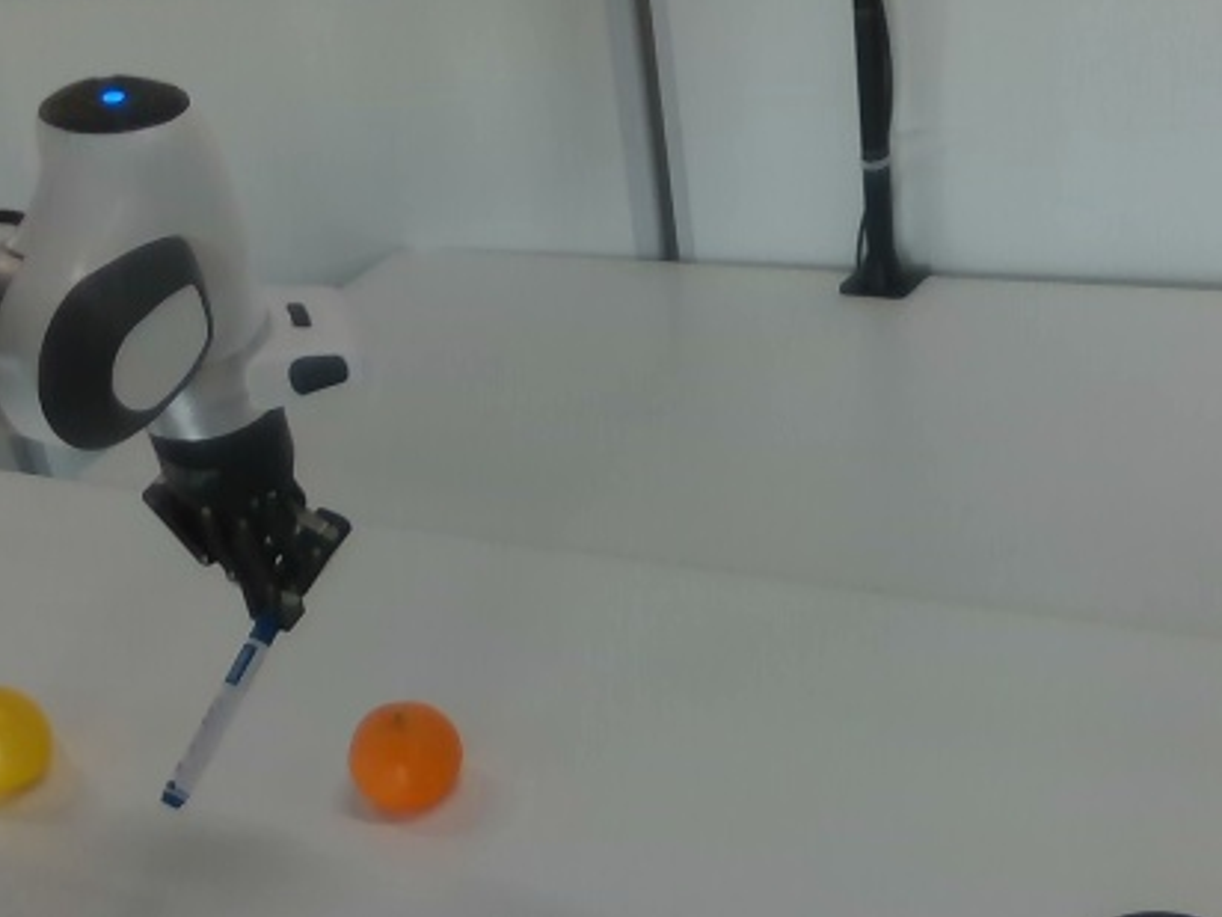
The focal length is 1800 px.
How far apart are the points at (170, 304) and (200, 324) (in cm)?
3.0
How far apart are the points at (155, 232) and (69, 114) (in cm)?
6.6
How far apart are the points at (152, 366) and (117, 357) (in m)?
0.026
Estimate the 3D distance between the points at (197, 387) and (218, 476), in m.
0.068
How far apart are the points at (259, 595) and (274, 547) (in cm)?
5.8
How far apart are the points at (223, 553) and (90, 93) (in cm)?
29.6
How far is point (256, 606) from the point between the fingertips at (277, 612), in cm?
1.5
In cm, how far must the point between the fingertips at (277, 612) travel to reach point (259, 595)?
1.8
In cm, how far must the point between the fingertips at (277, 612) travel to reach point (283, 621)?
1.9
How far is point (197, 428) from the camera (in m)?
0.957
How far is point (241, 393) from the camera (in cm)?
95.3
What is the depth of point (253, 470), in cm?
99.7
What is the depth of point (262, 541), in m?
1.051
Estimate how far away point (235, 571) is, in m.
1.091
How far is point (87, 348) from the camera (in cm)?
82.0
